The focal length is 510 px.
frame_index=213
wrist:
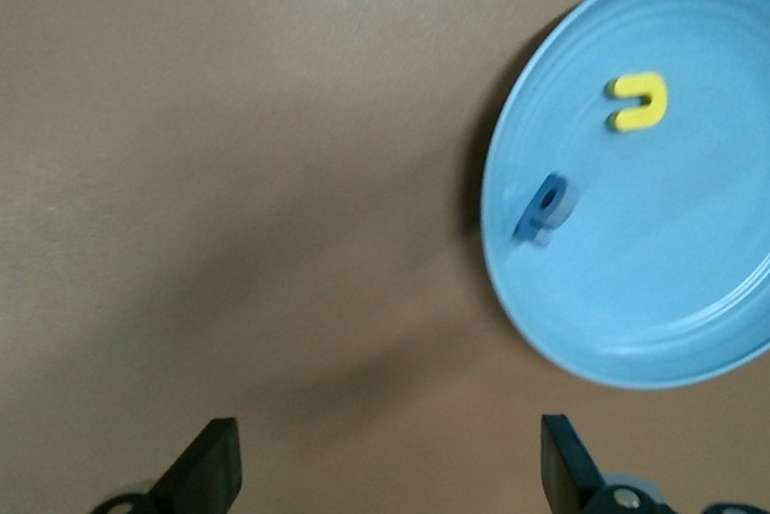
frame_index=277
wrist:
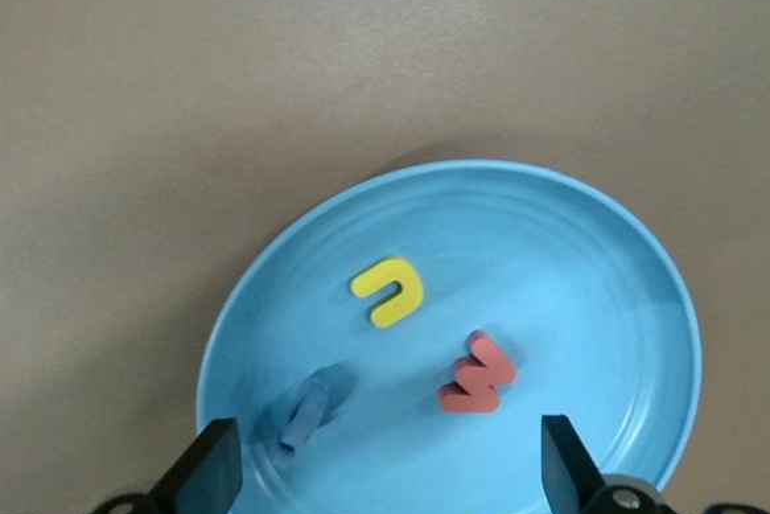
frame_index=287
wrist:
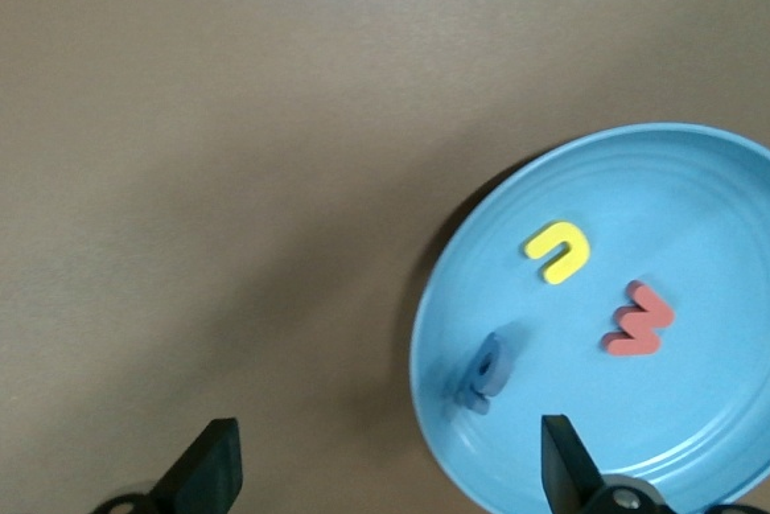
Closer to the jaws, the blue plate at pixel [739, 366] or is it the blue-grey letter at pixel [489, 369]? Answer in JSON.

{"estimate": "blue-grey letter"}

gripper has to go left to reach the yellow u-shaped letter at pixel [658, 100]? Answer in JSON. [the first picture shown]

{"estimate": false}

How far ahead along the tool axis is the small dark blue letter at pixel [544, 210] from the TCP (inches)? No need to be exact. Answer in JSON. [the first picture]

{"estimate_in": 3}

